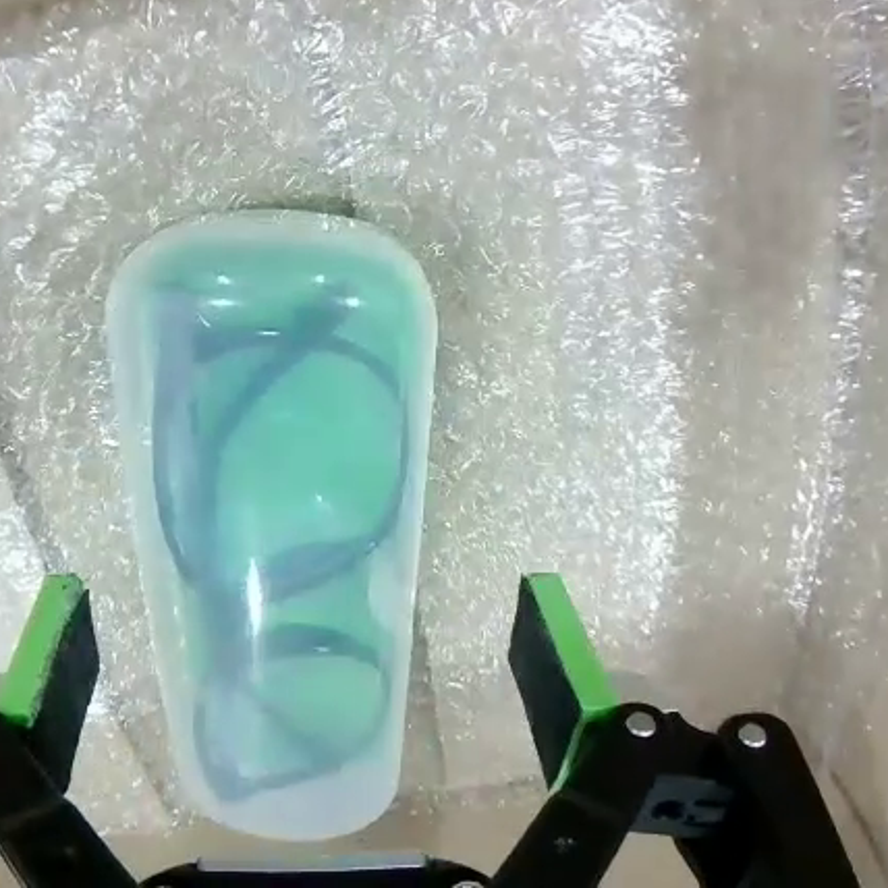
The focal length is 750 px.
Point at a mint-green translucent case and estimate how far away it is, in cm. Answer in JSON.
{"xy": [274, 517], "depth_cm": 15.2}
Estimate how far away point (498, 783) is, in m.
0.223
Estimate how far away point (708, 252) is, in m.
0.151
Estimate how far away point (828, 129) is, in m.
0.139
